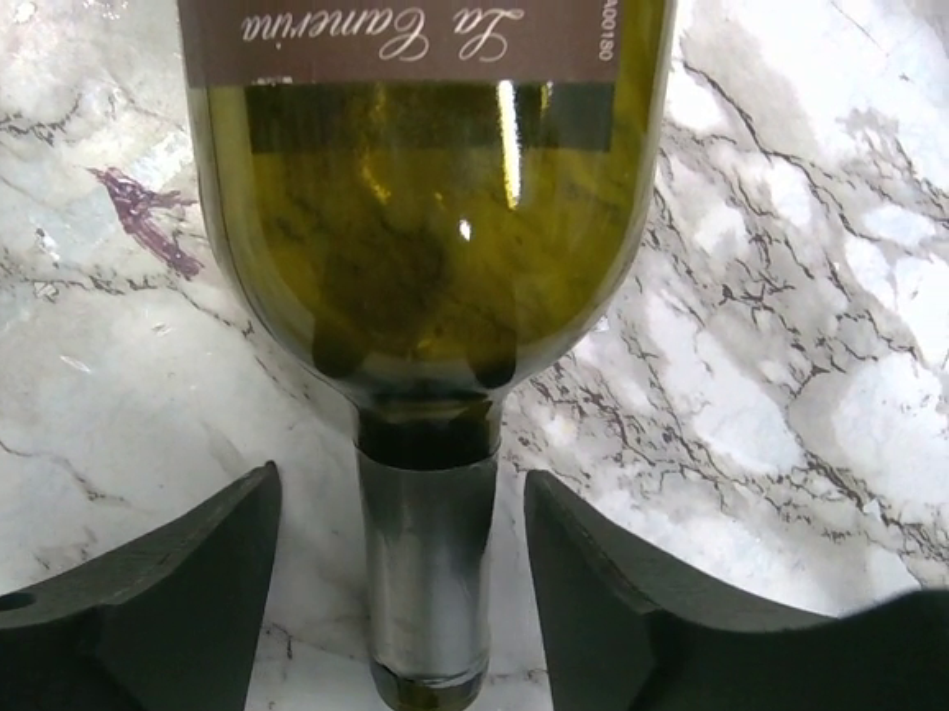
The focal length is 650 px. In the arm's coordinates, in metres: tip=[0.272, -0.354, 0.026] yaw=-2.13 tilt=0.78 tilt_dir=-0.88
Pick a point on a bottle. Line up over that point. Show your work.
Bottle: pixel (426, 173)
Spot straight below the gripper: (400, 483)
Error right in the picture ≈ -0.013 m (as if seen from straight overhead; perspective puts the point's pixel right of the landing spot)
Error up in the picture ≈ 0.055 m
Picture right, in the arm's axes = (cos(yaw), sin(yaw)) = (cos(-2.13), sin(-2.13)) = (-0.531, -0.848)
Picture up, in the arm's axes = (-sin(yaw), cos(yaw)) = (0.848, -0.531)
Move = error right × picture right + error up × picture up = -0.013 × (-0.531, -0.848) + 0.055 × (0.848, -0.531) = (0.054, -0.018) m
Goal = tip + move = (0.272, -0.354) + (0.054, -0.018) = (0.326, -0.372) m
Distance to move = √(0.054² + (-0.018)²) = 0.057 m
Lined up before the move (within 0.02 m)? 0.057 ≥ 0.02, so no
